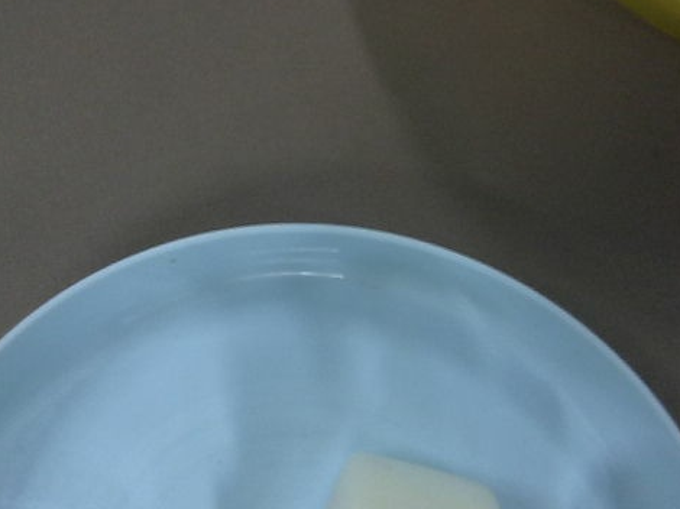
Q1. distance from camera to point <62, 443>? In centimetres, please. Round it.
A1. Around 16 centimetres.

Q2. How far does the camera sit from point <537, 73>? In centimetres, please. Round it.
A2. Around 16 centimetres.

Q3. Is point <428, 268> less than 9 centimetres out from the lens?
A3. No.

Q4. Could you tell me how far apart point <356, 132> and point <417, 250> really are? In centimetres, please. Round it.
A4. Around 4 centimetres.

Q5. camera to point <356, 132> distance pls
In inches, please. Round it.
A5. Around 6 inches.

